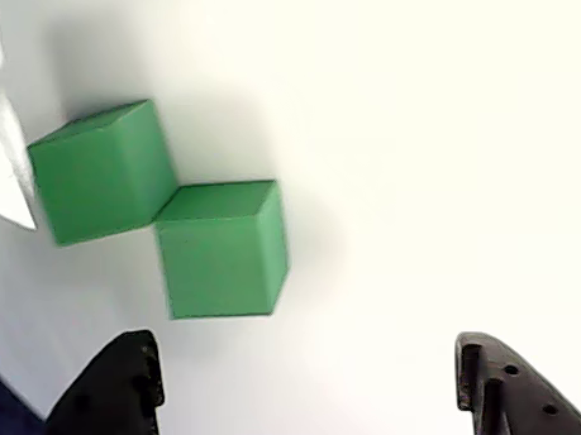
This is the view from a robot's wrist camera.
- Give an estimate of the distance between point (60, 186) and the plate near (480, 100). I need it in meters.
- 0.085m.
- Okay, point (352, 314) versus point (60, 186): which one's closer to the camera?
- Point (60, 186).
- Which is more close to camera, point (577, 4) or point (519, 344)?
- Point (577, 4).
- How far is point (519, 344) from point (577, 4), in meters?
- 0.076m.
